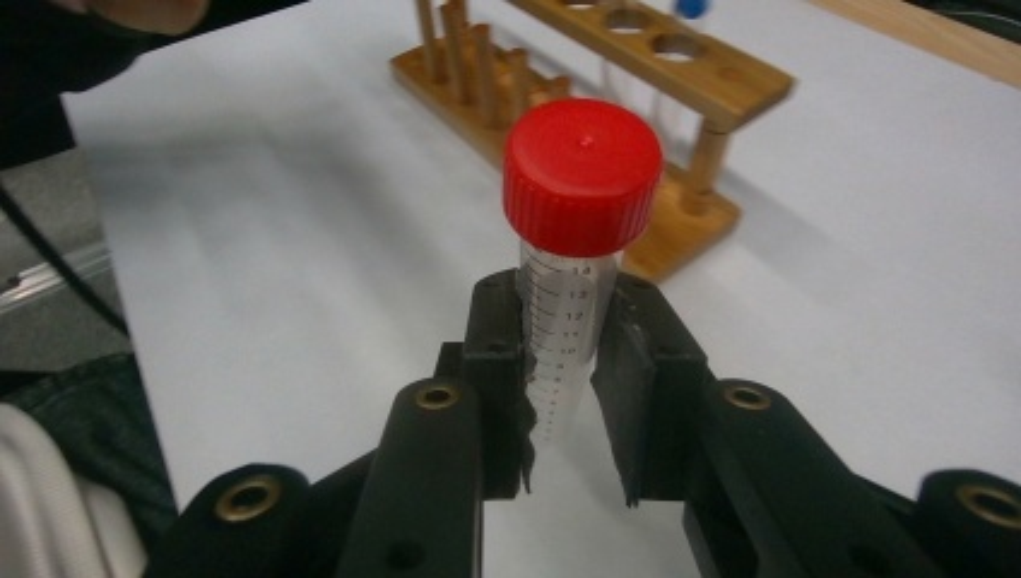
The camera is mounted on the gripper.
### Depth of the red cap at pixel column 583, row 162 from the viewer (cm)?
5.4 centimetres

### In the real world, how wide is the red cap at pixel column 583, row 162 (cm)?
1.6 centimetres

